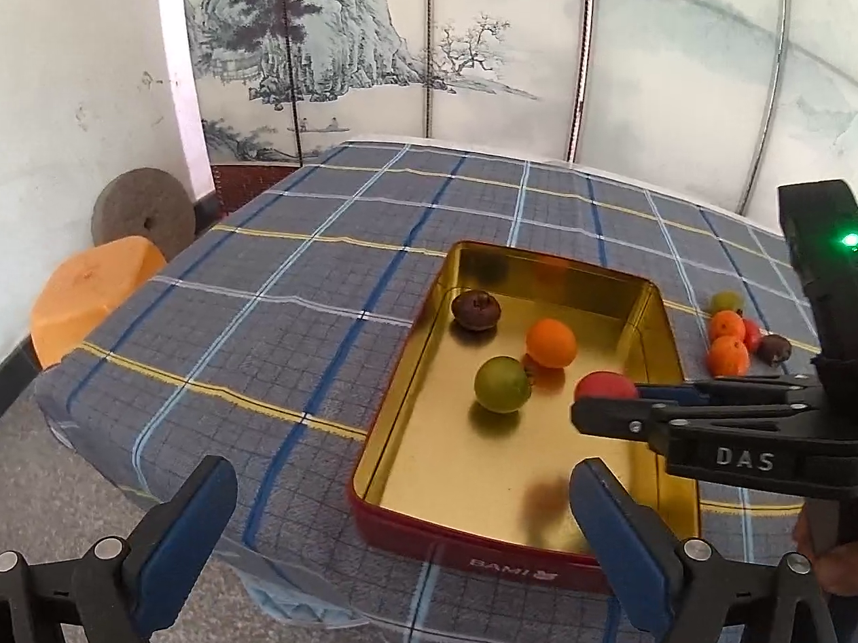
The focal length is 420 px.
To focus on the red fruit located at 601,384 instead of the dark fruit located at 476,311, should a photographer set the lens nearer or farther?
nearer
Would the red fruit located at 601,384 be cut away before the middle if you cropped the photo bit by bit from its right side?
yes
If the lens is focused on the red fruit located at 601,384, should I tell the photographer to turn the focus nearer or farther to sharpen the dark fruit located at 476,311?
farther
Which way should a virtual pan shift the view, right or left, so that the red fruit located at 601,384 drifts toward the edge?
left
